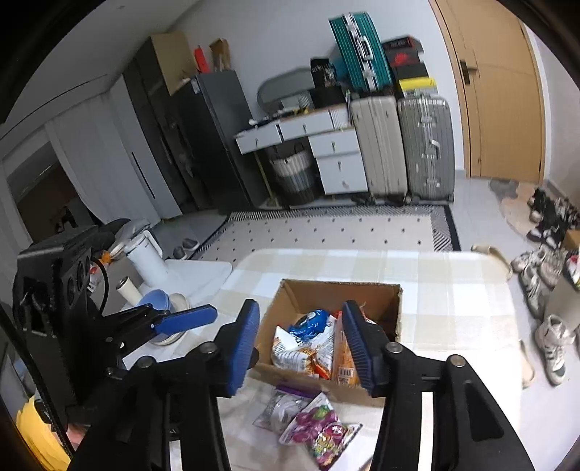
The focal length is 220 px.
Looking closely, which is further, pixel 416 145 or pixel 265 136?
pixel 265 136

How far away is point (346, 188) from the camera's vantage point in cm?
191.8

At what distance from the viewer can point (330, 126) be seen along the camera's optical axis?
1.587m

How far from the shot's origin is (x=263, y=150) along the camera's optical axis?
205.4cm

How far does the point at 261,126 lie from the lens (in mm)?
1786

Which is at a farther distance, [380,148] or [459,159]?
[459,159]

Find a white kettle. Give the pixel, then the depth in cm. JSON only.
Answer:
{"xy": [145, 254], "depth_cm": 90.9}

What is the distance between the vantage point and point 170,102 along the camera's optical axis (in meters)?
1.845

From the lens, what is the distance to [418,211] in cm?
155.3

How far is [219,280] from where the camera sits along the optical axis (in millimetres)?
821

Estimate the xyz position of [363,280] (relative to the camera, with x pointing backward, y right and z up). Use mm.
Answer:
(-486, 142, -64)

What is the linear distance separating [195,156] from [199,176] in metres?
0.306

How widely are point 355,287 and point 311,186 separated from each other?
190.1cm

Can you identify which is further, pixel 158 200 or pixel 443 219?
pixel 158 200

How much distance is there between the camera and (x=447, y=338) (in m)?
0.309

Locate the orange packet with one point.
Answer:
[343,357]

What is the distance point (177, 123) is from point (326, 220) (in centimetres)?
210.6

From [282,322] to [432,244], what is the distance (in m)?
1.234

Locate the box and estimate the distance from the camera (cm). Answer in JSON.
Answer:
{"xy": [363, 290], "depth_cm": 34.2}

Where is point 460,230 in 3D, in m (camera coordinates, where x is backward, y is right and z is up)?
(-1.237, 1.100, 0.149)
